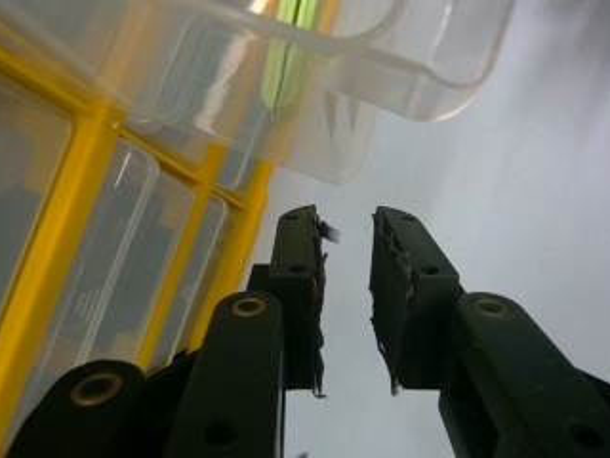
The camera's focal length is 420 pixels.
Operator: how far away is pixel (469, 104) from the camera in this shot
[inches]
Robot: 13.2
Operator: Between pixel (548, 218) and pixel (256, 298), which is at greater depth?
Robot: pixel (548, 218)
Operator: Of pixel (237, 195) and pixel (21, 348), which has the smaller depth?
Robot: pixel (21, 348)
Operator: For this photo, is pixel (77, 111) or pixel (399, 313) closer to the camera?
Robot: pixel (399, 313)
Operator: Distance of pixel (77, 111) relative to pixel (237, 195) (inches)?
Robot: 6.7
